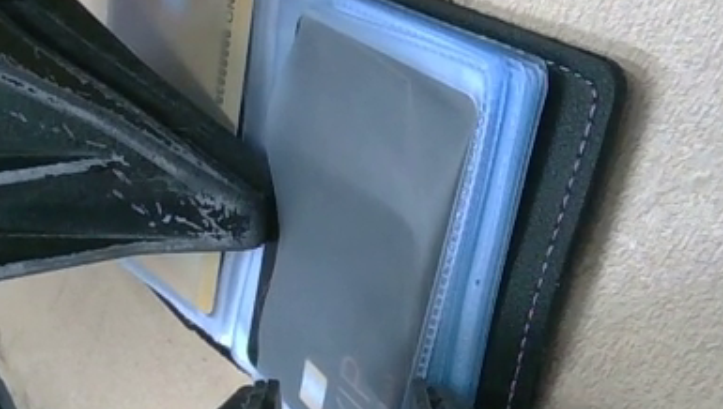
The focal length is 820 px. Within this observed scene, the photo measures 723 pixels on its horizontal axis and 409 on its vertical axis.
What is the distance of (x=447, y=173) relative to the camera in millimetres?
139

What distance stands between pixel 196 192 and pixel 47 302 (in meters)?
0.177

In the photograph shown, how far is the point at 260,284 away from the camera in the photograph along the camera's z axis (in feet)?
0.611

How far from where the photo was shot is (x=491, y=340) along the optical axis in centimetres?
14.2

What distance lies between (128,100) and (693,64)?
10.7cm

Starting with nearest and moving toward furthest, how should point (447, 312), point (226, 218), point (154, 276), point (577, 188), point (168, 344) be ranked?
point (577, 188)
point (447, 312)
point (226, 218)
point (154, 276)
point (168, 344)

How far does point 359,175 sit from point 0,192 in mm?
80

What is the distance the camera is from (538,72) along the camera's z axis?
125mm

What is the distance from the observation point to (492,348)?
0.465 feet

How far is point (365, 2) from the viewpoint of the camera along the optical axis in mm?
152

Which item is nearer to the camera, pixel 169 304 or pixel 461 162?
pixel 461 162

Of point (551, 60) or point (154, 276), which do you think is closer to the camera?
point (551, 60)

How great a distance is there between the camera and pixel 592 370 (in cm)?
13.4

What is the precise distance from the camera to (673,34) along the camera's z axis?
117mm

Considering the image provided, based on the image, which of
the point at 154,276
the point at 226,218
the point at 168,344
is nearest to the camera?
the point at 226,218

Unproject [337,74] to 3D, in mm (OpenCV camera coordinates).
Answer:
(-5, -25, 157)

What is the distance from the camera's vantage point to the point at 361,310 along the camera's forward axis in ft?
0.524

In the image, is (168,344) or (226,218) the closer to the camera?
(226,218)

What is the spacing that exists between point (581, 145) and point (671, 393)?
4.1 centimetres

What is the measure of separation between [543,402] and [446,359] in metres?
0.019

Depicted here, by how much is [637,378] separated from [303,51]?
0.289 feet

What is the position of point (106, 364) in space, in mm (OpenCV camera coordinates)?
(-90, 56, 284)

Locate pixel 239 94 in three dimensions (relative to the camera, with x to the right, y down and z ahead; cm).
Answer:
(-2.7, -2.5, 18.4)
